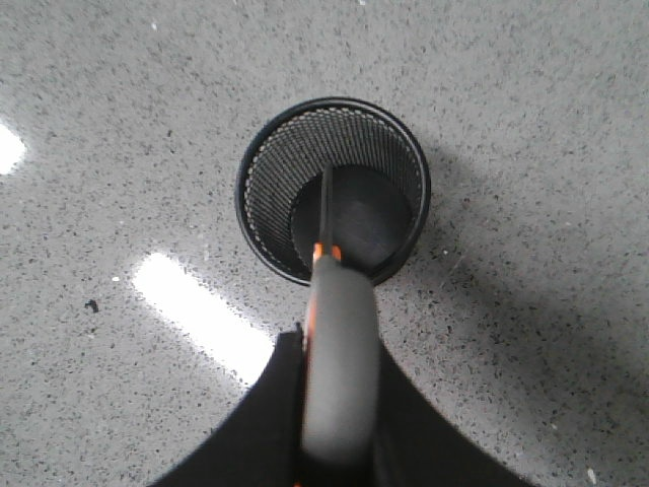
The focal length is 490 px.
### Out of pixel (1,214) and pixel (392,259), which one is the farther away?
pixel (1,214)

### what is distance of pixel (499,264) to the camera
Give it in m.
0.302 m

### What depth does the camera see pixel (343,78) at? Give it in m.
0.336 m

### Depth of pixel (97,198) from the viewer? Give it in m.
0.342 m

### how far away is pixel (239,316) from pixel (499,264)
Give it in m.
0.164 m

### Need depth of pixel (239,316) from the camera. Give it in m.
0.316 m

